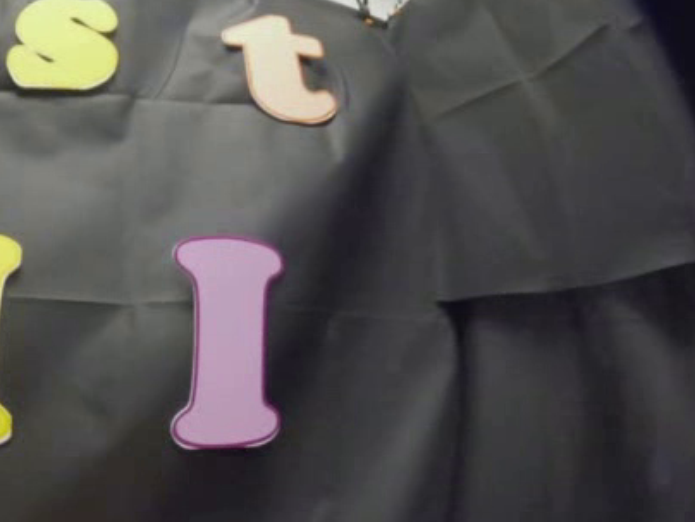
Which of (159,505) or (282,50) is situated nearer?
(159,505)

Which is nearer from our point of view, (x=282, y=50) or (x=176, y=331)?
(x=176, y=331)

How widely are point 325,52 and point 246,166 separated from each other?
0.39 metres

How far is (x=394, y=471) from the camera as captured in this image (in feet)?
2.74

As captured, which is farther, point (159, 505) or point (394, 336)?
point (394, 336)

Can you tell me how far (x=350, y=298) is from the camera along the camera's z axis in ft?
2.95

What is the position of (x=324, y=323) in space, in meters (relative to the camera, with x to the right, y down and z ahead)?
(-0.037, 0.104, 0.859)

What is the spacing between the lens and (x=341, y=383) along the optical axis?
0.84 meters

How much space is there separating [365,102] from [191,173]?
1.323 feet

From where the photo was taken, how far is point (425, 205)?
3.519ft

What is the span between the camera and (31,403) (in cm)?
61.0

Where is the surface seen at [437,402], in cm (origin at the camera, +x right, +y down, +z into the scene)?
(15.8, 24.3, 91.3)

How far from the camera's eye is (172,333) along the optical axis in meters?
0.72

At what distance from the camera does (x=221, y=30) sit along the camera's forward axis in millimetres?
982

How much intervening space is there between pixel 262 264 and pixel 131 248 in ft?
0.62

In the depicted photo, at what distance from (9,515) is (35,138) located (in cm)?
62.0

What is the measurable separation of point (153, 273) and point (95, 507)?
0.37 meters

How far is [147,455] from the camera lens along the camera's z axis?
25.78 inches

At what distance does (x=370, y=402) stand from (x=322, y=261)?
0.25m

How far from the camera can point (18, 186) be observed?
702mm

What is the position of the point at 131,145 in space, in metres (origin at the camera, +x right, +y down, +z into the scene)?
(-0.302, -0.206, 0.803)
